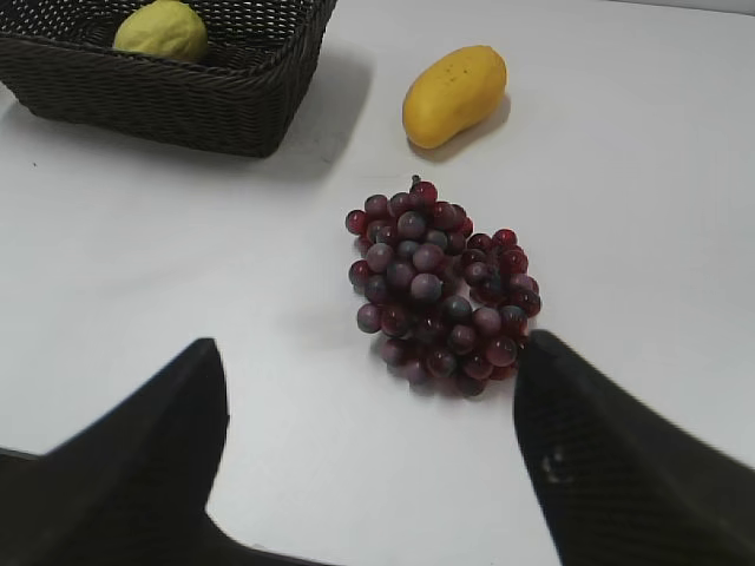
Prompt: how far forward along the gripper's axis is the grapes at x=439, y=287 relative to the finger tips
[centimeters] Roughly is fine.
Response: 20 cm along the approach axis.

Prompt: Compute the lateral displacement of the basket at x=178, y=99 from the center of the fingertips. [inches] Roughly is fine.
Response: 6 in to the left, approximately.

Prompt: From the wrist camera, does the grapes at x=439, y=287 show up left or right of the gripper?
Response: Right, that's it.

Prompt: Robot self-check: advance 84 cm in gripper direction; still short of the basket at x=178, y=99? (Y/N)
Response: N

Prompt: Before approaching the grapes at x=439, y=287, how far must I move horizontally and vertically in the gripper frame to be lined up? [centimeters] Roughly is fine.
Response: Go 4 cm to the right and 8 cm down.

